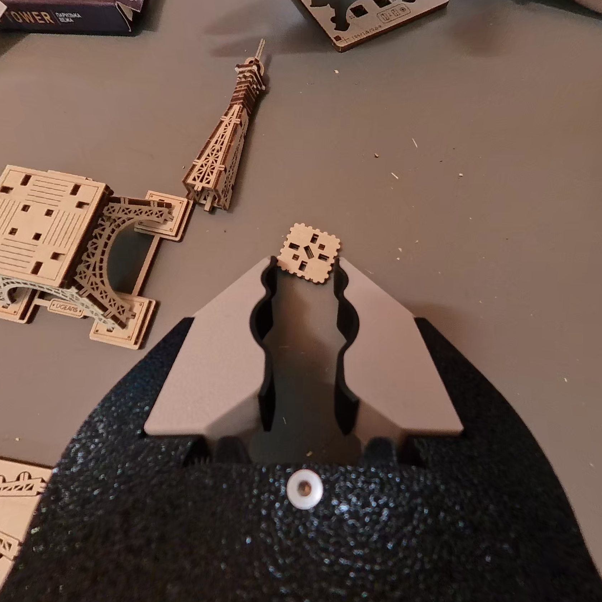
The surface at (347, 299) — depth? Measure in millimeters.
Looks like 103 mm.

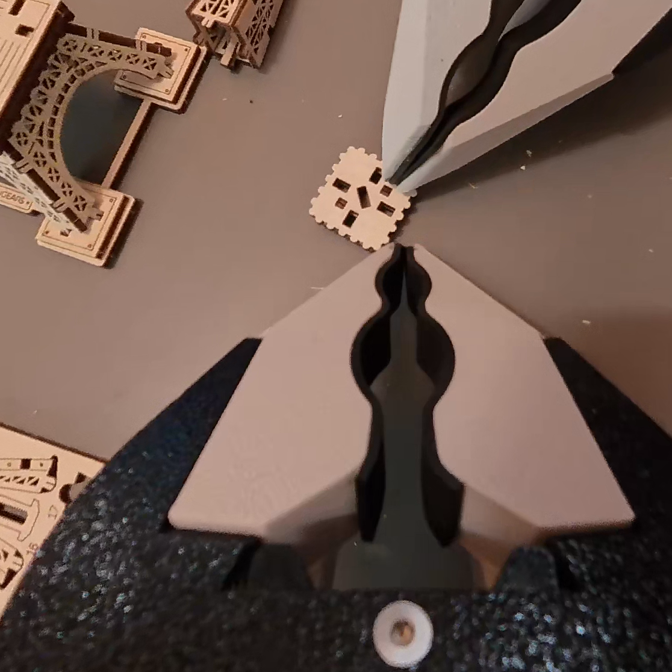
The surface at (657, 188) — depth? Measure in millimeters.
Looks like 135 mm.

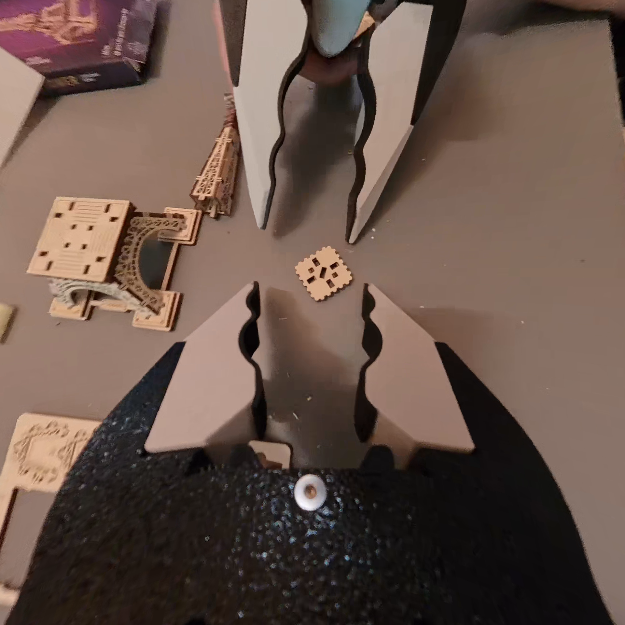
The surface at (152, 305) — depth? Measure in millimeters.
Looks like 157 mm.

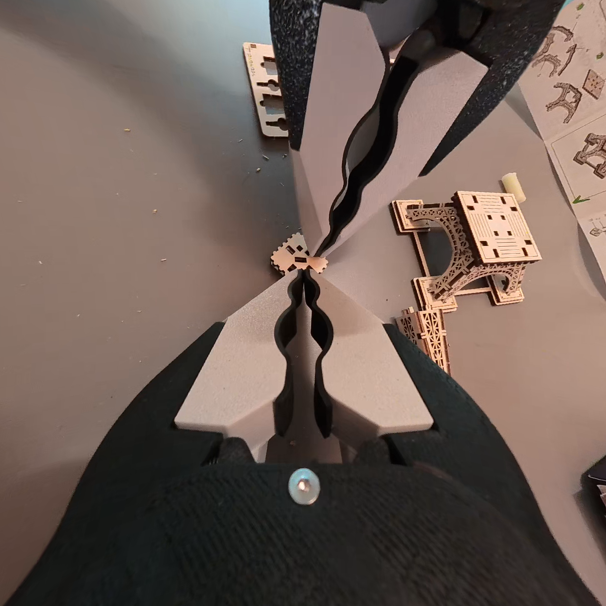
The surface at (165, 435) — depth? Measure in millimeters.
Looks like 62 mm.

